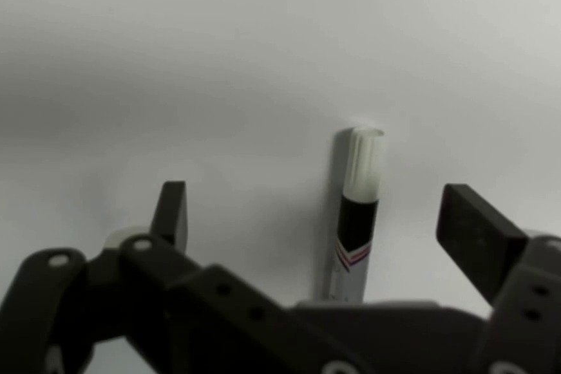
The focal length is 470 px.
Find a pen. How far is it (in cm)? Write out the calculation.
Pixel: (363, 170)
Edges: (339, 212), (375, 217)
Apparent size = √((375 - 339)² + (217 - 212)²) = 36 px
Actual size ≈ 1.5 cm
Distance from the camera = focal length × actual size / apparent size = 470 × 1.5 / 36 = 19.6 cm
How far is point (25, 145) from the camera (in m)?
0.203
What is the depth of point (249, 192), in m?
0.207
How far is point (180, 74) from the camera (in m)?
0.190
